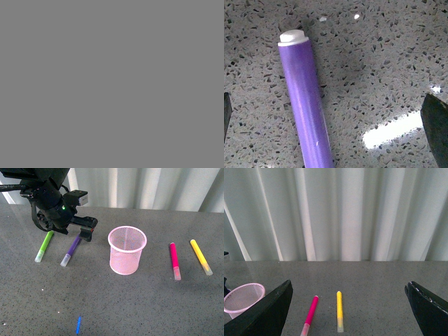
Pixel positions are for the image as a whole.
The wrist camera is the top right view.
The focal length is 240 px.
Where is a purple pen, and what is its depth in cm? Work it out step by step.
Location: (307, 110)
Opposite edges: (294, 116), (322, 109)
Apparent span = √((322 - 294)² + (116 - 109)²) = 29 px
Actual span ≈ 1.5 cm
Distance = focal length · actual span / apparent span = 240 · 1.5 / 29 = 12.4 cm
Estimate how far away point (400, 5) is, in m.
0.125
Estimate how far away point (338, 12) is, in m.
0.124
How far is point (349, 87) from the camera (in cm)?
13.0
